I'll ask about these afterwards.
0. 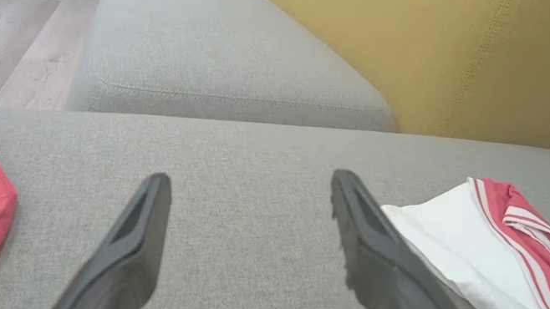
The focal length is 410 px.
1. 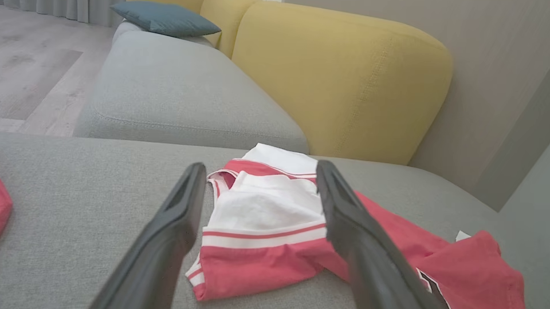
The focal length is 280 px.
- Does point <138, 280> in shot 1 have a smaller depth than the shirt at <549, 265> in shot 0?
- yes
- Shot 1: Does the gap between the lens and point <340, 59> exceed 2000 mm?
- no
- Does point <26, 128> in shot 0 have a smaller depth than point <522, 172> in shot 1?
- yes
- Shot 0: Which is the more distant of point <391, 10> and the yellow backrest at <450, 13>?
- point <391, 10>
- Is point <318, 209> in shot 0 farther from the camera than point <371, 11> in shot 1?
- no
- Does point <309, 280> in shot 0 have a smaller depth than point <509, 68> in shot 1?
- yes
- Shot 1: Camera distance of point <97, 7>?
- roughly 2949 mm
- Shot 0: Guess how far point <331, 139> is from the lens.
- roughly 476 mm
